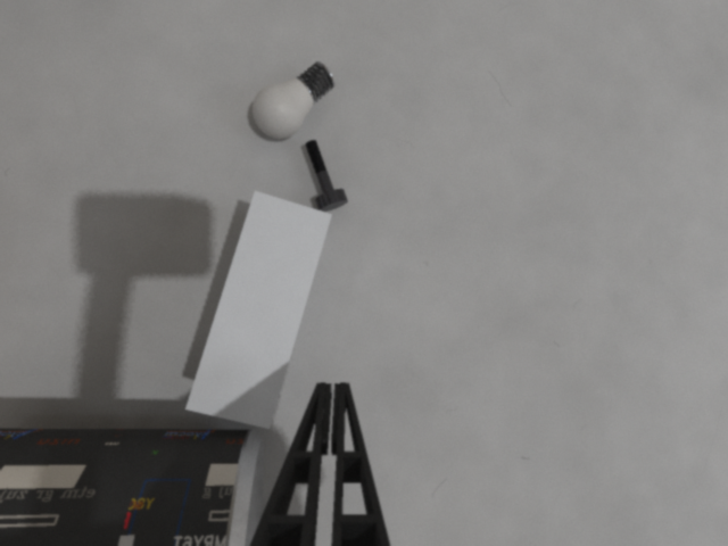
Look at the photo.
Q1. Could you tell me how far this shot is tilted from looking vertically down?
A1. 10 degrees

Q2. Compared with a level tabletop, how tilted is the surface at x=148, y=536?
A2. 31 degrees

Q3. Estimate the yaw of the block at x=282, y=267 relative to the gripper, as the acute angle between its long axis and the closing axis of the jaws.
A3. 75 degrees

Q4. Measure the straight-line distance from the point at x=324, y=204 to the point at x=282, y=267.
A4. 1.8 inches

